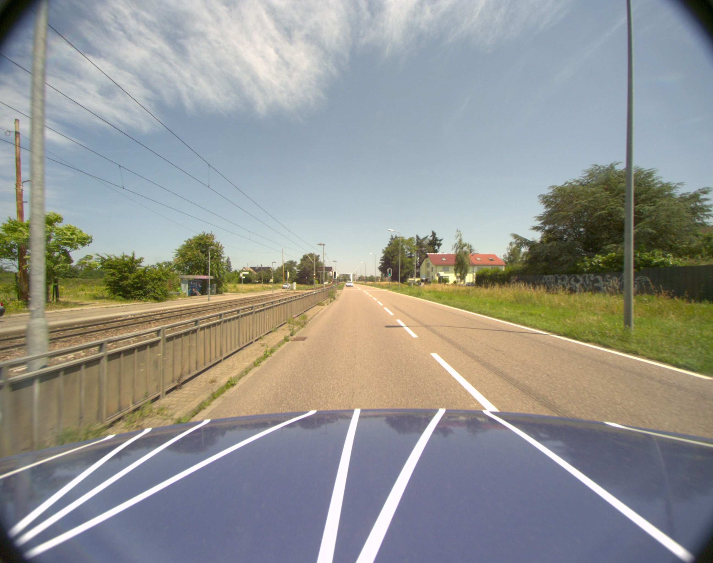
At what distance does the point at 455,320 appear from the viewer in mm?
10025

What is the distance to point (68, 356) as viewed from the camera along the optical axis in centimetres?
588

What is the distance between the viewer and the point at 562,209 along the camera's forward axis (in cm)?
2293

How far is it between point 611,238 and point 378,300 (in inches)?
835

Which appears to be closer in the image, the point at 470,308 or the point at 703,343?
the point at 703,343

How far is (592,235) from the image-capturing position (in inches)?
827

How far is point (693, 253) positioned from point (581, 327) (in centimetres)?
2085

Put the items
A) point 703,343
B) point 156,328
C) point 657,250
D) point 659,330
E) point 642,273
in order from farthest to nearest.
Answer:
point 657,250 → point 642,273 → point 156,328 → point 659,330 → point 703,343

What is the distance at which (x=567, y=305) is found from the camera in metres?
11.2

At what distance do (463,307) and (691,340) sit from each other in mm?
8274

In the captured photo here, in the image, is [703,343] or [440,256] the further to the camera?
[440,256]

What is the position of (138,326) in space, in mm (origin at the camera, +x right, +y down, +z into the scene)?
(-8774, 1687, 10007)

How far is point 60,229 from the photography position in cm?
1580

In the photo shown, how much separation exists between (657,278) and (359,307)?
17910 mm

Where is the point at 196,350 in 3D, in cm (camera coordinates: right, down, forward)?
(-254, 104, 394)

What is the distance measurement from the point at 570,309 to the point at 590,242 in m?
18.3

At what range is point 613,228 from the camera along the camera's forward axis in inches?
791

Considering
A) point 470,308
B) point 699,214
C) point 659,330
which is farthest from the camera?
point 699,214

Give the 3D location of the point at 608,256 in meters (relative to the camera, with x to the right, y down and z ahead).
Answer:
(19.58, -2.21, 19.59)

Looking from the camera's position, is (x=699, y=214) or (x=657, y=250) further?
(x=699, y=214)

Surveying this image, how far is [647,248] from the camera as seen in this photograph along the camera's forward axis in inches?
715

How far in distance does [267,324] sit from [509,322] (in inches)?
321

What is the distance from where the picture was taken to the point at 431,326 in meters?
8.79
